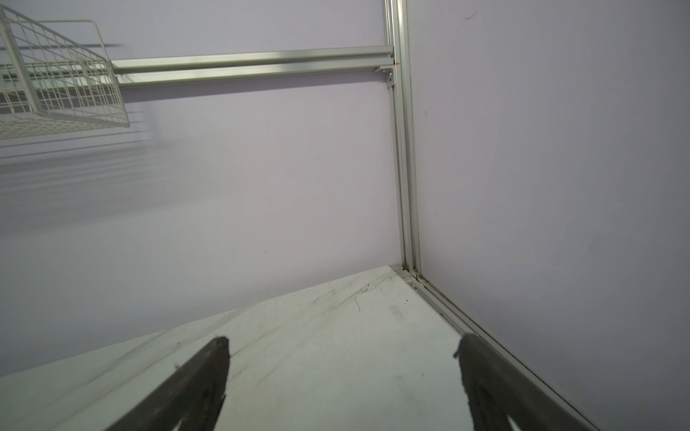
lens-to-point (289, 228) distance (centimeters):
48.1
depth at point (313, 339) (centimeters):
35.9
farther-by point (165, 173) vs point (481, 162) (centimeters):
7.5
